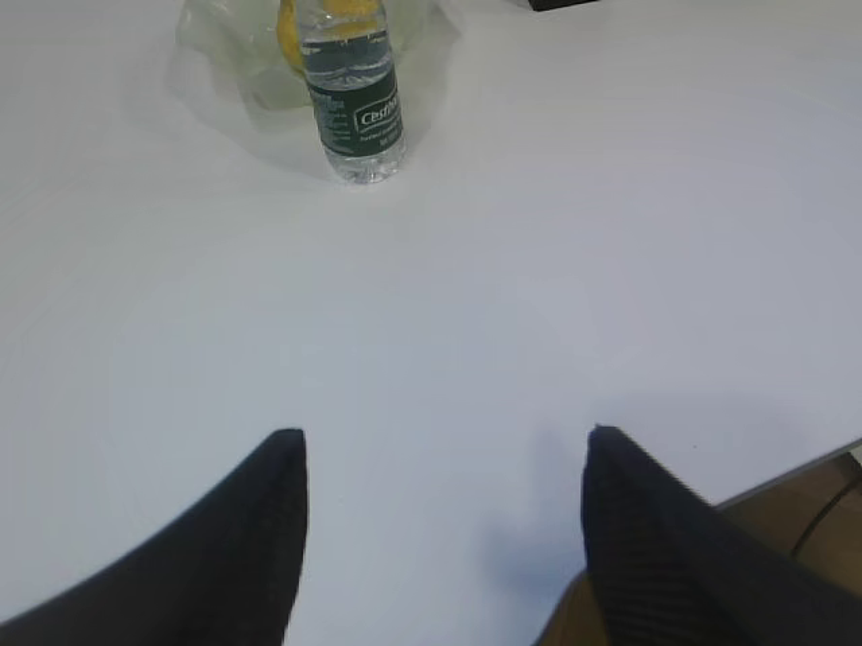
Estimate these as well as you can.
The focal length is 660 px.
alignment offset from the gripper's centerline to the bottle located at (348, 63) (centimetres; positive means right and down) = [-5.7, -6.5]
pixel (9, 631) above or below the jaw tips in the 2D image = below
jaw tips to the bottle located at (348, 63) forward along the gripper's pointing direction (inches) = 13.5
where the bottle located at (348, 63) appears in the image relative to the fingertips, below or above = above
